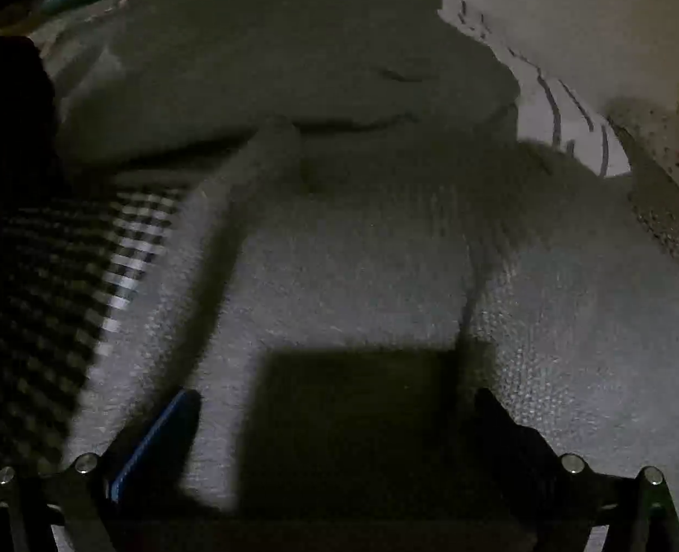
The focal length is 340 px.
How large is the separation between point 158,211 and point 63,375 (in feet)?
0.401

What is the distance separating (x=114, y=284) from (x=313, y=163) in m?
0.151

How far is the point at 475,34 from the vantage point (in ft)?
1.295

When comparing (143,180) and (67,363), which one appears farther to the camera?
(143,180)

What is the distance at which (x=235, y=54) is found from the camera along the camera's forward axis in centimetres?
23.3

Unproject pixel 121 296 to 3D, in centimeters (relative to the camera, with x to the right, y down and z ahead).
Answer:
(-11.6, 0.9, 15.3)

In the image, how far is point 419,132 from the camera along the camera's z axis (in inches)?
9.38

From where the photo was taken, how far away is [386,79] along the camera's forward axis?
23.5 cm

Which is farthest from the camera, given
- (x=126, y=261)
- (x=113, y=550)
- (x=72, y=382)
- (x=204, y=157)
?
(x=204, y=157)

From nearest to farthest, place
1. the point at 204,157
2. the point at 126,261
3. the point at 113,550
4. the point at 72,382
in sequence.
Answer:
the point at 113,550
the point at 72,382
the point at 126,261
the point at 204,157

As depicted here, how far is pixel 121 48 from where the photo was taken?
22.3cm

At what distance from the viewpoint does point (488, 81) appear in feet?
0.806

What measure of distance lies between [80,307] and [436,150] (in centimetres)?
25.7

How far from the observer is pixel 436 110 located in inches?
9.27

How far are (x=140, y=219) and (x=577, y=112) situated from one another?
1.339ft

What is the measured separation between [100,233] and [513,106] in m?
0.337

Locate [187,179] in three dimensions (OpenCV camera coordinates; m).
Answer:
(-0.108, -0.071, 0.217)

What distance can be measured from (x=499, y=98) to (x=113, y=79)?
1.104 ft

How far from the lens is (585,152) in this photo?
0.252 m

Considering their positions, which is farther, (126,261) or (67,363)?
(126,261)

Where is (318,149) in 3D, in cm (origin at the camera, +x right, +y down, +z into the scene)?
(-1.5, -9.1, 23.0)

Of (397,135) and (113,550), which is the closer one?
(113,550)

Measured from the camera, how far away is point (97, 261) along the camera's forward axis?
0.167 metres
